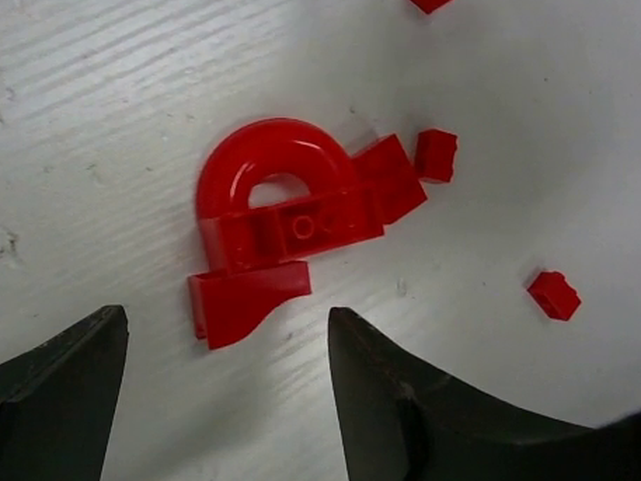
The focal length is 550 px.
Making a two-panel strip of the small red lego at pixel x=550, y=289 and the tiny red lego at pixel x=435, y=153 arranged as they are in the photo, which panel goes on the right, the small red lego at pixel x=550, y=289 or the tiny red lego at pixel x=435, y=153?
the small red lego

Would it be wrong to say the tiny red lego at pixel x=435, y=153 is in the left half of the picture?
yes

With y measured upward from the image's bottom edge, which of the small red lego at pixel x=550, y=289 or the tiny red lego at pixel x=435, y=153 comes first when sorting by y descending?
the tiny red lego

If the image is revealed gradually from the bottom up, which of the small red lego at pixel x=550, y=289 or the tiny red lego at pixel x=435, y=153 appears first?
the small red lego

